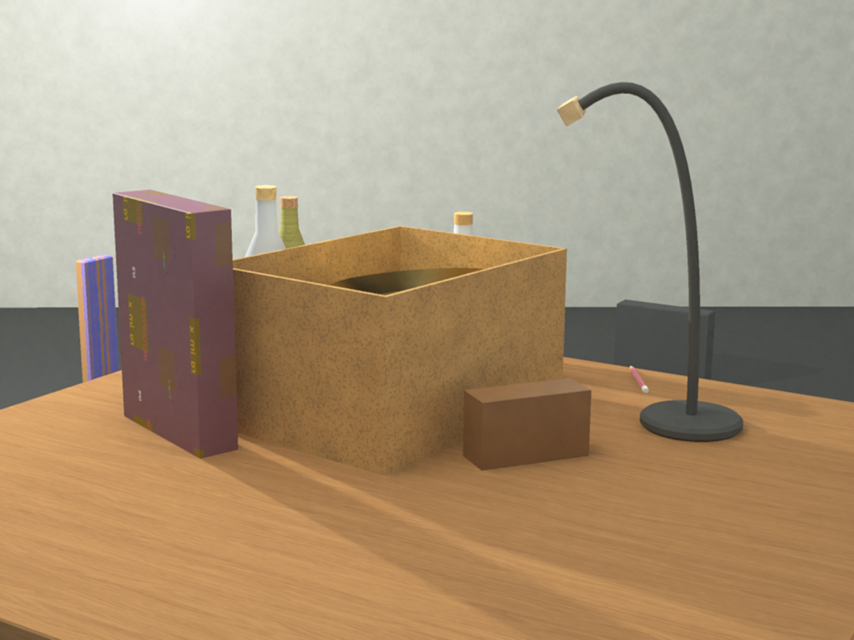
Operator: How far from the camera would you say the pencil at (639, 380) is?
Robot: 1.88 m.
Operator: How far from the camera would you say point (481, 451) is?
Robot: 1.51 m.
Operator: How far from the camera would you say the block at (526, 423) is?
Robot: 1.53 m.
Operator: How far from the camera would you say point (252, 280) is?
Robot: 1.58 m.
